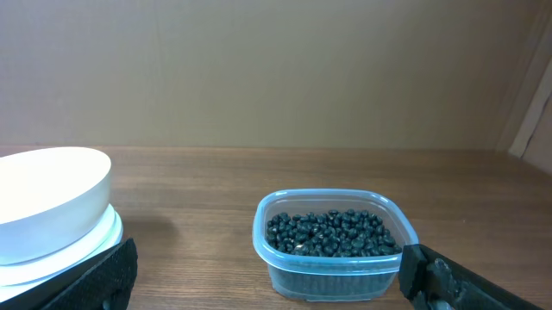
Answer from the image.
What's the z-distance of point [103, 134] from the camera? Roughly is fine. Don't use digits.
Sixty-three centimetres
What is the distance between the camera and point [442, 15]? Roughly is fine. Don't use digits.
Fifty-three centimetres
How far is point [442, 15] to point [282, 270]? Roughly is fine. Don't use digits.
Fifty-six centimetres
Measure how far point [174, 297] and point [191, 257] are from each other. Roughly is fine. Don't use digits.
Six centimetres
Depth to point [191, 257], please. Roughly is fine. Don't use digits.
Thirty-four centimetres
Can you tell me which is farther away, point [282, 270] or point [163, 94]?
Point [163, 94]
Work out how far point [174, 297] is from the camera's viewpoint. Roughly is fine. Don't use digits.
Twenty-nine centimetres
what is distance between point [103, 134] and point [436, 159]
Roughly is fine. Don't use digits.
Seventy-four centimetres
